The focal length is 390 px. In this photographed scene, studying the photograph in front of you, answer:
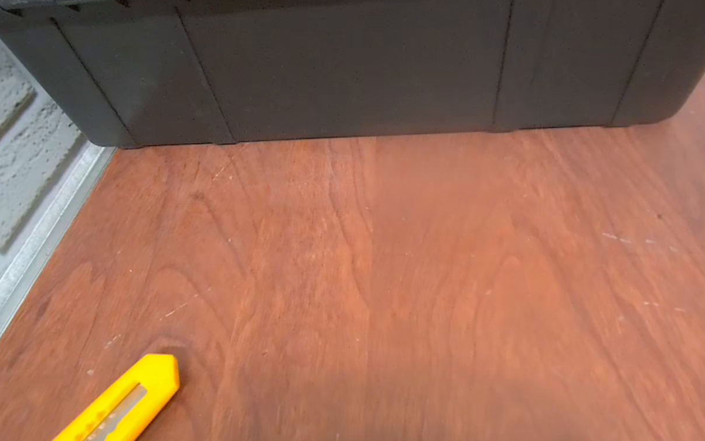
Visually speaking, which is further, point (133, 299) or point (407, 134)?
point (407, 134)

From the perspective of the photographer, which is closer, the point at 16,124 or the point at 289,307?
the point at 289,307

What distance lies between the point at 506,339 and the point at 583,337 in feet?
0.115

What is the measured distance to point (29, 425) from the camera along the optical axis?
191 millimetres

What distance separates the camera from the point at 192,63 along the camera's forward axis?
0.789ft

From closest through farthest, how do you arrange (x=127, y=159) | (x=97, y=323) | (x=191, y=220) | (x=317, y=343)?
(x=317, y=343) < (x=97, y=323) < (x=191, y=220) < (x=127, y=159)

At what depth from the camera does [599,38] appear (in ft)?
0.660

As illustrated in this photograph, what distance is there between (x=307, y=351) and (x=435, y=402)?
0.065 m

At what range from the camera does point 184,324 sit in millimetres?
211

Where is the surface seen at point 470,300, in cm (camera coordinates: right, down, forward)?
(6.0, 3.8, 19.4)

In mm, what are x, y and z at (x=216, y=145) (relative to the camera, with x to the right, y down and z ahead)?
(-99, -50, 300)

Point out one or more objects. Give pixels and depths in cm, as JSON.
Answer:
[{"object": "black toolbox", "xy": [368, 32], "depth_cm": 21.1}]

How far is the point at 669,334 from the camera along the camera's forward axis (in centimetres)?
16.7

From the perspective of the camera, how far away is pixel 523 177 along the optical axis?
23.7cm

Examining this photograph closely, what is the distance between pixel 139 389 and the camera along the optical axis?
17.8 cm

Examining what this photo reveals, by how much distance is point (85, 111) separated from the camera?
0.940 ft

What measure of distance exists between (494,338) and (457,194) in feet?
0.288

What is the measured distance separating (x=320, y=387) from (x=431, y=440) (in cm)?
5.5
